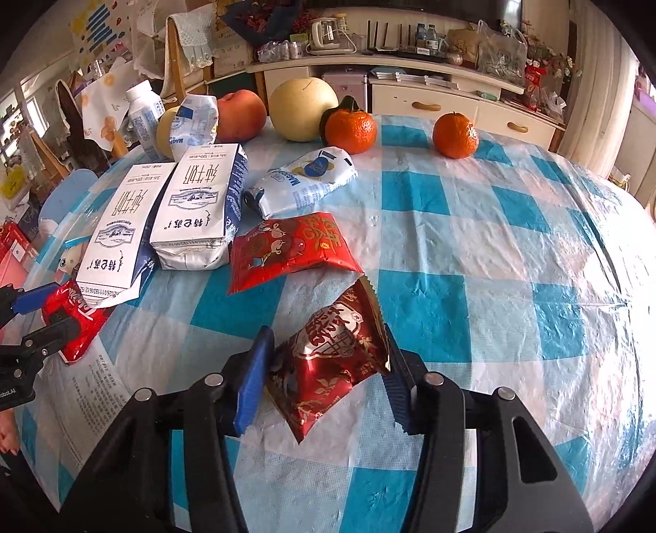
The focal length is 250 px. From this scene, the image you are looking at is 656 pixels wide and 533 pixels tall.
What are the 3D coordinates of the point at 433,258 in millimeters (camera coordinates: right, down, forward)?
(71, -6, 153)

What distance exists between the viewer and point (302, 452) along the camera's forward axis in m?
0.094

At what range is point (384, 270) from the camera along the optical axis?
5.96 inches

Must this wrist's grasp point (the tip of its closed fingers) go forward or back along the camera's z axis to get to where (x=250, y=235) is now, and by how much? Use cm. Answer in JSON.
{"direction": "forward", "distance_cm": 2.8}

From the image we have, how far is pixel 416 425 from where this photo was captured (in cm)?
6.1

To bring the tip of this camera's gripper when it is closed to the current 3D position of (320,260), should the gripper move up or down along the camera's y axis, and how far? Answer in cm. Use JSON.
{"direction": "up", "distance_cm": 4.1}

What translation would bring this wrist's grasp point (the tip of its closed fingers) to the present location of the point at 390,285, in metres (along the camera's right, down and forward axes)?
(0.038, -0.026, 0.016)

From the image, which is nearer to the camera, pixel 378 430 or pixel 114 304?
pixel 378 430

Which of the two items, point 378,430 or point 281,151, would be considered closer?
point 378,430

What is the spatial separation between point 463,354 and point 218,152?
24.7 centimetres

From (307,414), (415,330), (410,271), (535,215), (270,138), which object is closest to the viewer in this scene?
(307,414)

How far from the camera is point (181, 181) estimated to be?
0.168 meters

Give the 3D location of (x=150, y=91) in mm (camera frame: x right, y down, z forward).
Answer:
(-248, -251, 226)

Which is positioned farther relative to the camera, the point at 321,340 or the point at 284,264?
the point at 284,264

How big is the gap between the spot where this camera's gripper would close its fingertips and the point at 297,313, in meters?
0.022

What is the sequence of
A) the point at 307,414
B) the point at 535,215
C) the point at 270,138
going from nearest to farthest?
the point at 307,414, the point at 535,215, the point at 270,138

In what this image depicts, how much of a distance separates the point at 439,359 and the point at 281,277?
10.5 centimetres

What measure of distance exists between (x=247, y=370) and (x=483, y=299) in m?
0.136

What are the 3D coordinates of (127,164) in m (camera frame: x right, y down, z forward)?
(-0.375, -0.197, 0.340)

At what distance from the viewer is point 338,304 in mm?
106

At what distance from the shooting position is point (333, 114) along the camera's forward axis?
0.221m

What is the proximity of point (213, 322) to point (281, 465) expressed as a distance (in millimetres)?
91

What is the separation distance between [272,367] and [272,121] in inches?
10.32

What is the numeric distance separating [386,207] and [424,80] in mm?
1222

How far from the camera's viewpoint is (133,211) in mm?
156

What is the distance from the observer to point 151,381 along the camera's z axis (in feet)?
0.384

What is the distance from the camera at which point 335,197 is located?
0.646 ft
